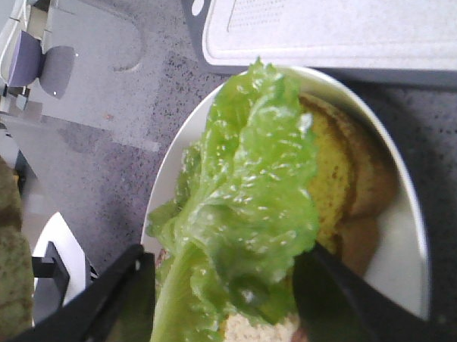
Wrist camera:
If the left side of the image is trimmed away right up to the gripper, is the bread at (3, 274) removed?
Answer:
yes
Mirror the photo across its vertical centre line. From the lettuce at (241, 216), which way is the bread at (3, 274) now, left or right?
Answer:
right
